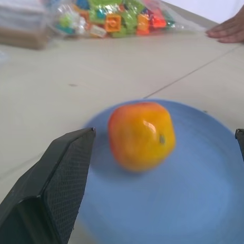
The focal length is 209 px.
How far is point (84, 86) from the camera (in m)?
0.328
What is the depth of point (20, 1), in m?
0.503
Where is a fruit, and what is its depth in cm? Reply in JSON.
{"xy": [141, 134], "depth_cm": 18.1}
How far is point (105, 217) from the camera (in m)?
0.172
